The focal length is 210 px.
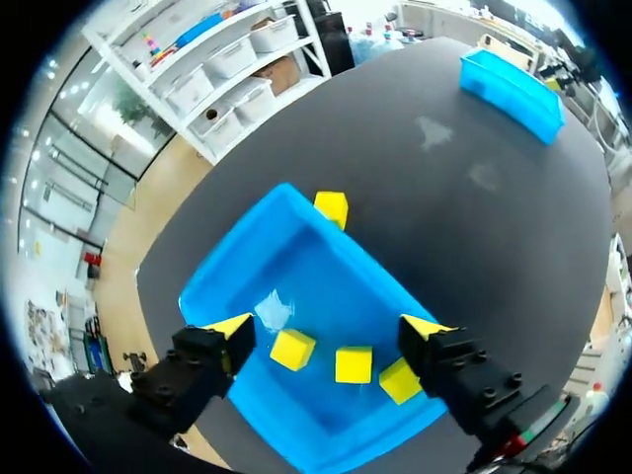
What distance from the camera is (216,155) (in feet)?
4.082

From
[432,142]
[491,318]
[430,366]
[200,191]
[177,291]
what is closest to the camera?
[430,366]

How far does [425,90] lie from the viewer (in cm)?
27.4

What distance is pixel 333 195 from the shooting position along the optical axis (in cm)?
21.4

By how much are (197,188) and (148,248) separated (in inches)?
67.84

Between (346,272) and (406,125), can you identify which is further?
(406,125)

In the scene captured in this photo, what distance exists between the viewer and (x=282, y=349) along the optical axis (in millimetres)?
169

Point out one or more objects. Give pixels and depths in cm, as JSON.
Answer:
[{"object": "dark bench", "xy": [443, 228], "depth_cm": 19.9}, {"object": "stray yellow cube", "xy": [332, 206], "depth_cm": 20.9}]

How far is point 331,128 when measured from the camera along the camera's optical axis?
11.04 inches

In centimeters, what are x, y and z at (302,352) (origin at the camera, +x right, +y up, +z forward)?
(-2.0, -9.8, 16.5)

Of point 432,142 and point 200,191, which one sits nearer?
point 432,142

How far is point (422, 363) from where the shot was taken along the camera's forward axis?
0.074 metres

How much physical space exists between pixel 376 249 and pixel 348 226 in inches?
1.60

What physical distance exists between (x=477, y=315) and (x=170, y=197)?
6.929 feet

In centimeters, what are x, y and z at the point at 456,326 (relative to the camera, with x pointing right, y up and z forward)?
(13.1, -8.5, 16.5)

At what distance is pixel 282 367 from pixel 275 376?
0.052 feet

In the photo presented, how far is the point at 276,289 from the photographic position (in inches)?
8.71

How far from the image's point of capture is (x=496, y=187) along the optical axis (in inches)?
7.62
